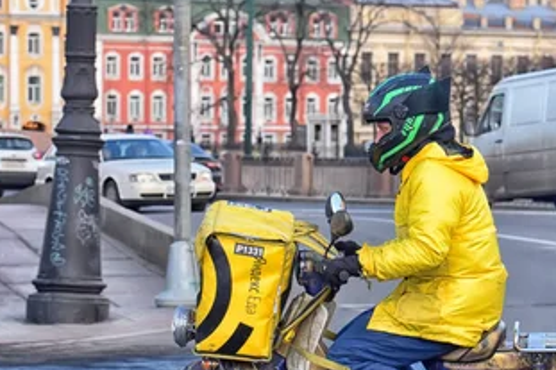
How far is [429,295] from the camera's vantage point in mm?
6420

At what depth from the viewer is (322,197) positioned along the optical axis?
5081cm

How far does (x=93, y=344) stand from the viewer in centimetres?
1371

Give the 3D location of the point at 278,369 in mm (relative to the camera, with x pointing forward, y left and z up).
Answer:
(6554, 0, -617)

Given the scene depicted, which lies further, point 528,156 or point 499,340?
point 528,156

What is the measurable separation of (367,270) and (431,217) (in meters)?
0.27

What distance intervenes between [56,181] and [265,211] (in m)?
8.23

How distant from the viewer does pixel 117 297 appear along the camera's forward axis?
16782mm

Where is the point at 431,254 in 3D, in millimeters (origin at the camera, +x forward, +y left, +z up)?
(6264, -492, -223)

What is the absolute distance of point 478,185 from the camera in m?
6.46

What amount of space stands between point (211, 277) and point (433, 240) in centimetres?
76

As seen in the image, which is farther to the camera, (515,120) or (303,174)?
(303,174)

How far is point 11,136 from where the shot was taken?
147 feet

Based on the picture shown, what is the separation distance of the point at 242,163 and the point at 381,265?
4868 centimetres

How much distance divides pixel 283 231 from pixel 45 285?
8385 mm

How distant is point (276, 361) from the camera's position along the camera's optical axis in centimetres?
656

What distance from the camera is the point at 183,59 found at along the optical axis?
53.4 feet

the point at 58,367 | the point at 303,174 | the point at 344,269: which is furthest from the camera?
the point at 303,174

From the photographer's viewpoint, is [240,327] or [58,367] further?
[58,367]

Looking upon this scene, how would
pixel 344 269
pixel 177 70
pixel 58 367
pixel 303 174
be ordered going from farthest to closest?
1. pixel 303 174
2. pixel 177 70
3. pixel 58 367
4. pixel 344 269

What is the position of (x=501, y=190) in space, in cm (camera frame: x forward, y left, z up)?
(3240, -370, -9)

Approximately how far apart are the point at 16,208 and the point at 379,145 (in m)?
19.2

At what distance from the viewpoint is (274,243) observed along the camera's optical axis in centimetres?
646
